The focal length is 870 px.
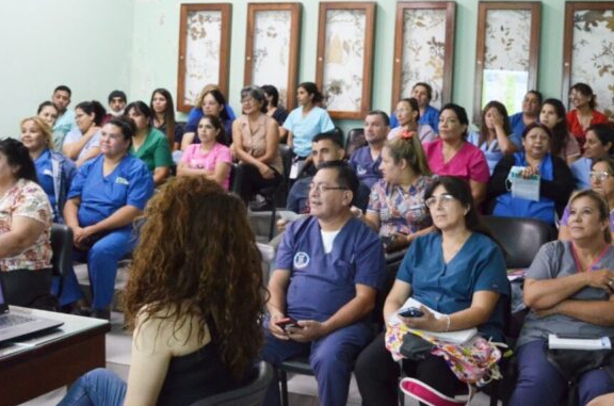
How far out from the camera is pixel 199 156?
601 cm

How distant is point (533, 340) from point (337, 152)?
7.48 ft

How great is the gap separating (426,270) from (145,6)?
619cm

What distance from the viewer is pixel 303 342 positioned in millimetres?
3334

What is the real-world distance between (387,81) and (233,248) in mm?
5868

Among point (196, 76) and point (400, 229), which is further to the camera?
point (196, 76)

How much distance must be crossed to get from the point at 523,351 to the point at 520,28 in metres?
4.66

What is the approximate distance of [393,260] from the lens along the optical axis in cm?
384

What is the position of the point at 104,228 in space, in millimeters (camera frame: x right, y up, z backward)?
(-1087, -136, -4721)

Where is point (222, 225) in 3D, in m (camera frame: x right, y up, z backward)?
(-0.19, -0.05, -1.94)

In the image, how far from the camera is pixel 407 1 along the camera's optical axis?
7.49 m

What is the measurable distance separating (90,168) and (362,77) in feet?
10.7

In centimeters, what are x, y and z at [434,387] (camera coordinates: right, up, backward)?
(43, -62, -293)

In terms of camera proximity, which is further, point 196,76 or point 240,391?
point 196,76

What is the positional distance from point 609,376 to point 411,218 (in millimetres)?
1561

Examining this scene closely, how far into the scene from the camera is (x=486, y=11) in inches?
285

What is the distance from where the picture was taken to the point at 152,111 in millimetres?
7329

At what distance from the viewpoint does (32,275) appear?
12.6 feet

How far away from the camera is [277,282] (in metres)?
3.52

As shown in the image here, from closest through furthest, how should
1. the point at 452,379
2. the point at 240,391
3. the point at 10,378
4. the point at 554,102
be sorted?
1. the point at 240,391
2. the point at 10,378
3. the point at 452,379
4. the point at 554,102

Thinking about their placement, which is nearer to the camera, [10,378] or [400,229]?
[10,378]

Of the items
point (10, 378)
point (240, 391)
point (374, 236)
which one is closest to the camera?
point (240, 391)

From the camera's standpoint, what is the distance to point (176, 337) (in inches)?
73.5
